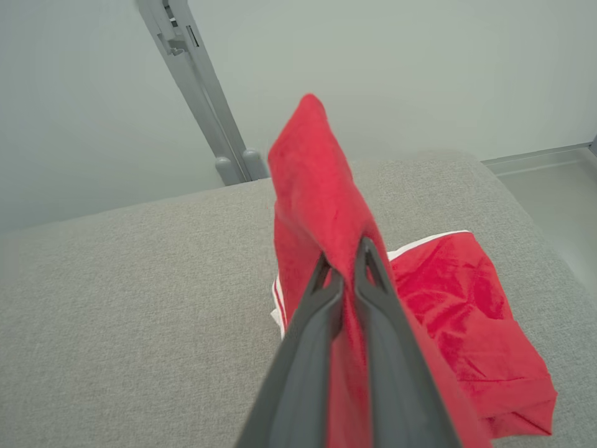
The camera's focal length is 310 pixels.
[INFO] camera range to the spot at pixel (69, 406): 0.288 meters
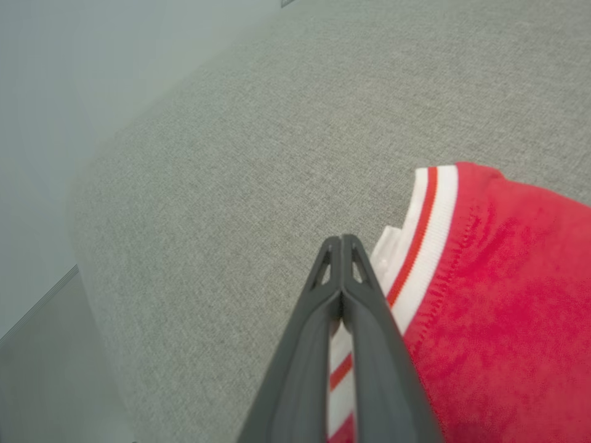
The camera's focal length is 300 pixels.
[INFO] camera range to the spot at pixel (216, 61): 0.369 meters
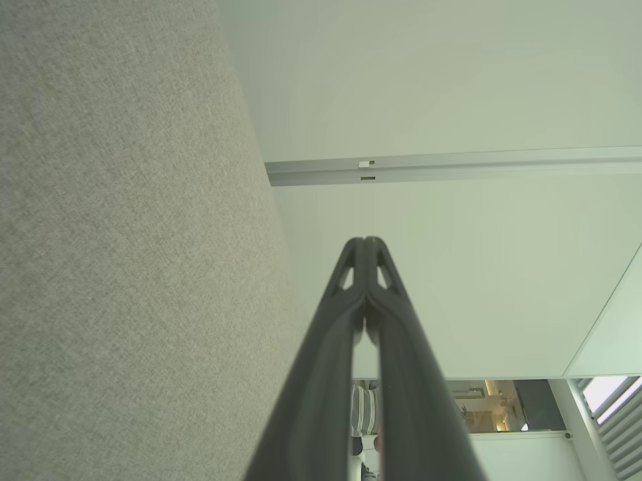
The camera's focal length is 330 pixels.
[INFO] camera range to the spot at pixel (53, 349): 0.155 meters
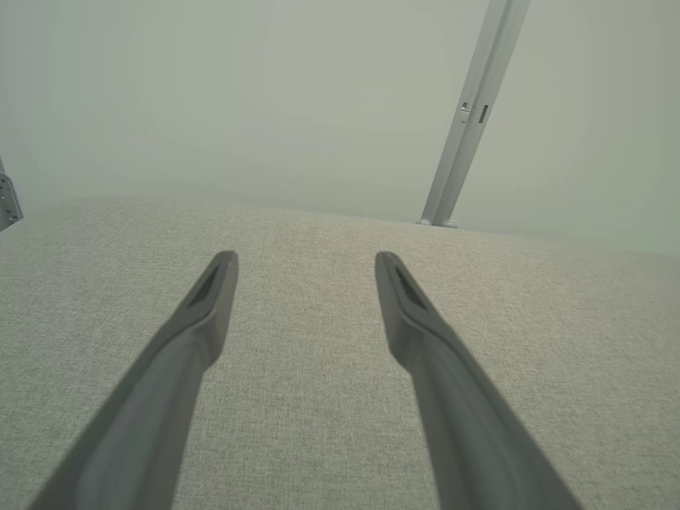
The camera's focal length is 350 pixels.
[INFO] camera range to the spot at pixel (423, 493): 0.199 meters
